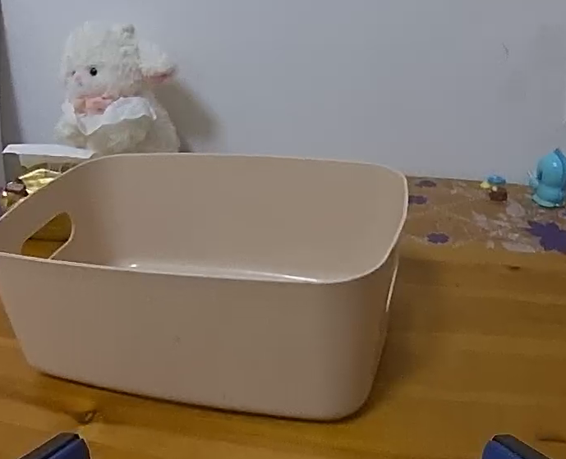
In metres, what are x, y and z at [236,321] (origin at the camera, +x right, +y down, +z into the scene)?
(-0.027, 0.053, 0.354)

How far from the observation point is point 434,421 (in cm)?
39.2

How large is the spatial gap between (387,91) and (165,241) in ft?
1.187

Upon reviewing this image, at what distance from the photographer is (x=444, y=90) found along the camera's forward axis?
0.751 meters

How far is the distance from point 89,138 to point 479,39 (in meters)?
0.492

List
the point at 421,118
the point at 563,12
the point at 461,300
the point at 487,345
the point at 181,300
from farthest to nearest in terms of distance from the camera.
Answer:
the point at 421,118, the point at 563,12, the point at 461,300, the point at 487,345, the point at 181,300

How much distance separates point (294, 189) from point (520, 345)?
23.1 centimetres

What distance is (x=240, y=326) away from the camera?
0.356 m

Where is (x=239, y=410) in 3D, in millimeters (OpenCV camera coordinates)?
(-30, 120, 398)

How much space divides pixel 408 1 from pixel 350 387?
0.521m

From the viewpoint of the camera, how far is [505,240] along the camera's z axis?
0.629m

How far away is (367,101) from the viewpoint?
30.63 inches

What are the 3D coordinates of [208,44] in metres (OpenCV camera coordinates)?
(-0.099, -0.246, 0.787)

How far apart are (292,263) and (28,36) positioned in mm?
567

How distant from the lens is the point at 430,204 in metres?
0.720

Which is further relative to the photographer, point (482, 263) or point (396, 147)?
point (396, 147)

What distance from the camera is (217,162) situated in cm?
53.8

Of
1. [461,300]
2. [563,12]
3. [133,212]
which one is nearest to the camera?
[461,300]

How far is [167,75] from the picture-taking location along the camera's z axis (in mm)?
725

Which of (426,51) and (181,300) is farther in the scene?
(426,51)

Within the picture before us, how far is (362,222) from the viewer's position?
20.54 inches

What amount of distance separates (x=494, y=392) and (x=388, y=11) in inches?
19.58
